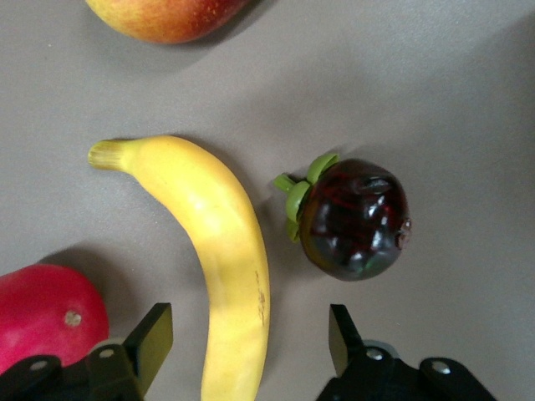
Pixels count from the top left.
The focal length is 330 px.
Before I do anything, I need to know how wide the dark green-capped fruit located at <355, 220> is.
~51 millimeters

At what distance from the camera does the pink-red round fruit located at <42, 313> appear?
~159 millimeters

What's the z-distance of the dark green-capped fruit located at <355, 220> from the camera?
~149 millimeters

